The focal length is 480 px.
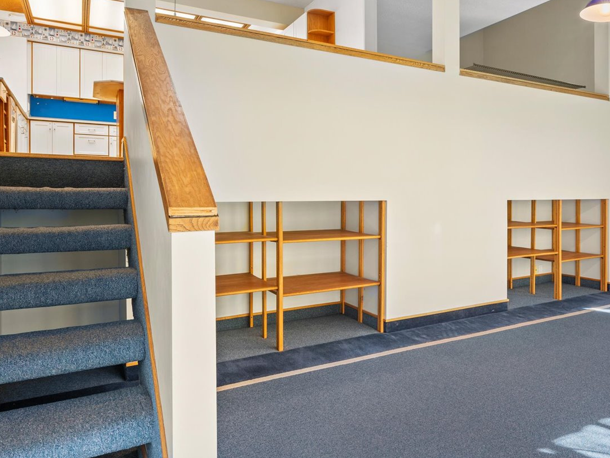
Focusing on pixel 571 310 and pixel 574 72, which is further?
pixel 574 72

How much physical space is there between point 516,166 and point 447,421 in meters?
3.38

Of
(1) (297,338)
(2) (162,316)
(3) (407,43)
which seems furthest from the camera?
(3) (407,43)

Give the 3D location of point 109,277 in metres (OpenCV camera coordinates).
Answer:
(-0.91, 0.23, 2.42)

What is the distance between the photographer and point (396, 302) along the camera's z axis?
174 inches

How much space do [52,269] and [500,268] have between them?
4116 millimetres

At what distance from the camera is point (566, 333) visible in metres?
4.13

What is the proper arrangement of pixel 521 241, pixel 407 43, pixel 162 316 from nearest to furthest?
1. pixel 162 316
2. pixel 521 241
3. pixel 407 43

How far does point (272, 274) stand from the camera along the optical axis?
4.64 meters

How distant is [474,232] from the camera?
483 cm

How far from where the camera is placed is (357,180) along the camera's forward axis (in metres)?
4.21

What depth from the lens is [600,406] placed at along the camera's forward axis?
8.89ft

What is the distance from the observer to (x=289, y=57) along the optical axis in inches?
153

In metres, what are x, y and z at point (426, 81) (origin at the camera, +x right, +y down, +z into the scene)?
(1.18, -1.41, 4.48)

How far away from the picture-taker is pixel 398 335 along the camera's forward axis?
4.27 meters

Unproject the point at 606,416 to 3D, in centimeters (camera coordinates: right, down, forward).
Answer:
(172, 106, 259)

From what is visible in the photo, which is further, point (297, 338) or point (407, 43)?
point (407, 43)

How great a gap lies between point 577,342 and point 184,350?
11.9ft

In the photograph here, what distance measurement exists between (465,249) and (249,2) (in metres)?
4.57

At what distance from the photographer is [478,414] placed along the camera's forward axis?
8.82 ft

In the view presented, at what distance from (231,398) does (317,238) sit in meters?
1.57

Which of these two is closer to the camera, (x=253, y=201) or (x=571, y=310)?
(x=253, y=201)

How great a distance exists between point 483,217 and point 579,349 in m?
1.65
